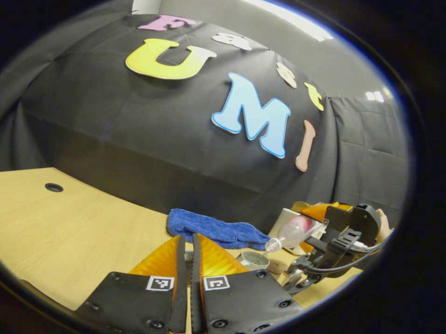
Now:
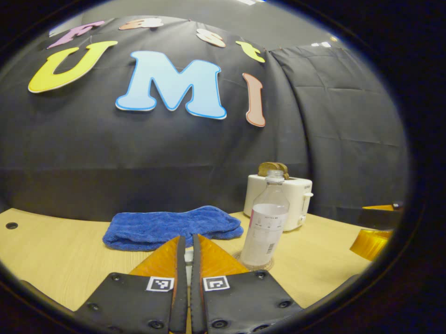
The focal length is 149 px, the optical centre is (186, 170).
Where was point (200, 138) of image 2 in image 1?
[261, 167]
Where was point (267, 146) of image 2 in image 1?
[301, 188]
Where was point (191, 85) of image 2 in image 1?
[268, 122]
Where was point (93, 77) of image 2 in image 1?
[192, 82]
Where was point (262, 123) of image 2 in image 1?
[304, 168]
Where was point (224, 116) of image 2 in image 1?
[282, 156]
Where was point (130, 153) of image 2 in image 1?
[209, 162]
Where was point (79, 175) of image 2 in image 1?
[155, 165]
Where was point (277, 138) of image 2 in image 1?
[311, 184]
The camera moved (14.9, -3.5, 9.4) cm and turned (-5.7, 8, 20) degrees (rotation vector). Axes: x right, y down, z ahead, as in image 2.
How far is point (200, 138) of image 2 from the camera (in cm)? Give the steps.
Match in image 1: (261, 167)
Lens distortion: too large to triangulate
Estimated depth ≈ 47.8 cm
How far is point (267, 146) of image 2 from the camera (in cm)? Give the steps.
Match in image 1: (301, 188)
Lens distortion: too large to triangulate
Estimated depth ≈ 59.4 cm
